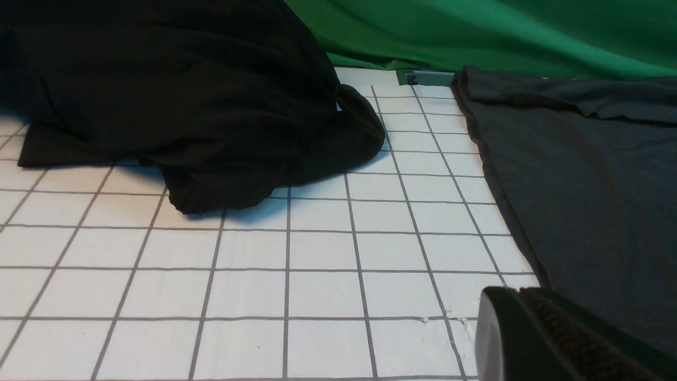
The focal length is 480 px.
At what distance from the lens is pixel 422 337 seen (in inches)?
10.88

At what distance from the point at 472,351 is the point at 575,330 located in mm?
191

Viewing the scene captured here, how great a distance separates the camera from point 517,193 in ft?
1.31

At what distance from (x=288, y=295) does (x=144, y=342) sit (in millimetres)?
83

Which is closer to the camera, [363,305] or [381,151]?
[363,305]

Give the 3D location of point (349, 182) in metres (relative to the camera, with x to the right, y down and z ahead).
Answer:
(0.008, -0.011, 0.399)

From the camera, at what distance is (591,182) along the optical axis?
0.42 meters

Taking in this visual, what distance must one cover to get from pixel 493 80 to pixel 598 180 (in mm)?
183

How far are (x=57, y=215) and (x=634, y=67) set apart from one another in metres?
0.68

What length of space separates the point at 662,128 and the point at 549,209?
0.853ft

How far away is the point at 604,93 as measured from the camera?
57.1 cm

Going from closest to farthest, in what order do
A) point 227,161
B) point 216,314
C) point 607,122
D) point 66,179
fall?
point 216,314 < point 227,161 < point 66,179 < point 607,122

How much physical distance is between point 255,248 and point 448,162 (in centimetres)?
20.6

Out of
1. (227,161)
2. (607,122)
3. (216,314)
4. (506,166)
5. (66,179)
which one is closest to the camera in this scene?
(216,314)

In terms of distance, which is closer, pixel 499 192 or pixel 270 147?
pixel 270 147

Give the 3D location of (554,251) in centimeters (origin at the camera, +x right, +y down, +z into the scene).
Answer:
(15.4, 4.0, 34.6)

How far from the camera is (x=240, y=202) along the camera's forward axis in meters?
0.33

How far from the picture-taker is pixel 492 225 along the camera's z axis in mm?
370

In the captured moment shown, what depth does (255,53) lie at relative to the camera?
1.136 ft

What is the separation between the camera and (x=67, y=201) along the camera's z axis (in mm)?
346

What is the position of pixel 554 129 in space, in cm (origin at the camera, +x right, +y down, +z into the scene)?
(22.1, -6.9, 49.6)

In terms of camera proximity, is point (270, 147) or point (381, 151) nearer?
point (270, 147)

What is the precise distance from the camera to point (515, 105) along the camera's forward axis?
0.53 metres
